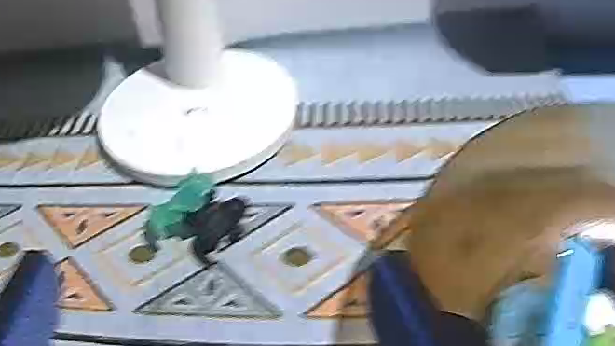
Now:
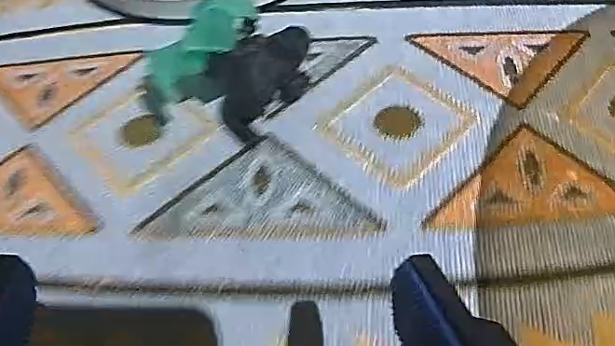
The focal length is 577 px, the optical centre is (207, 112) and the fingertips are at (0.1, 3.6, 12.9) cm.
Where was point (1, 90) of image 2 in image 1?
[50, 221]
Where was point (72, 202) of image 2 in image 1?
[97, 293]
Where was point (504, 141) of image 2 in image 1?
[363, 270]
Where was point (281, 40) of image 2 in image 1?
[230, 205]
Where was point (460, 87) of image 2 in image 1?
[342, 237]
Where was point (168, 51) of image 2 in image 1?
[160, 207]
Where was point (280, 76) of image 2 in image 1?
[227, 227]
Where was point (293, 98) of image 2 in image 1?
[235, 240]
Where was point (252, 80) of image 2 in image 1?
[211, 228]
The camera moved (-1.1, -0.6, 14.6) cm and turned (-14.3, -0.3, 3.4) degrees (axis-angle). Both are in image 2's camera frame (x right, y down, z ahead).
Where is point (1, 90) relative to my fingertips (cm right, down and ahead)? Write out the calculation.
In image 1: (50, 221)
Lens distortion: small
With the camera's turn undone = (50, 221) rotated by (14.3, 0.3, -3.4) degrees = (58, 85)
Shift in x = 58 - 1 = 57 px
Pixels from centre = 58 - 207 = -149 px
Depth = (focal length * move right - pixels from centre * move ahead) / shift = (577 * (-1.1) - (-149) * 14.6) / 57 = (-634.7 - (-2175.4)) / 57 = 1540.7 / 57 = 27.0 cm
Right of the camera ~ -10.1 cm
Down from the camera ~ -1.1 cm
Offset = (right, down, depth) - fingertips = (-10.1, -1.1, 27.0) - (0.1, 3.6, 12.9) = (-10.2, -4.7, 14.1) cm
Would closing now pinch that exact spot? no
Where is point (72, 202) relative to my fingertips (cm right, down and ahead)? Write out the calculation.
In image 1: (97, 293)
Lens distortion: too large to triangulate
Depth by eye ~ 21.4 cm
Right of the camera ~ -5.2 cm
Down from the camera ~ 3.4 cm
Offset = (right, down, depth) - fingertips = (-5.2, 3.4, 21.4) - (0.1, 3.6, 12.9) = (-5.3, -0.2, 8.5) cm
Would closing now pinch that exact spot? no
